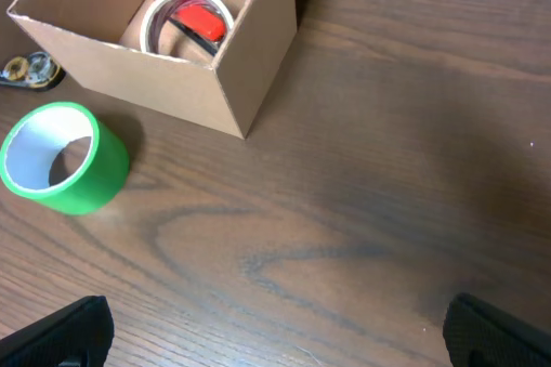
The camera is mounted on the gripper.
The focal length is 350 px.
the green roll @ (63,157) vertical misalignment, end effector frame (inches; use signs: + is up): -1.5
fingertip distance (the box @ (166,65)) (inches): 8.3
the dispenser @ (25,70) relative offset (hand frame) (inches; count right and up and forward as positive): (-10.6, 1.4, 12.6)
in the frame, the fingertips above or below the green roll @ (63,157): below
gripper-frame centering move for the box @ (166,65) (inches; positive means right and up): (-3.1, 2.0)
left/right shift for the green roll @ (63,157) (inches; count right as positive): -8.3
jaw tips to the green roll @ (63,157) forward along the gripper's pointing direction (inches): 9.9
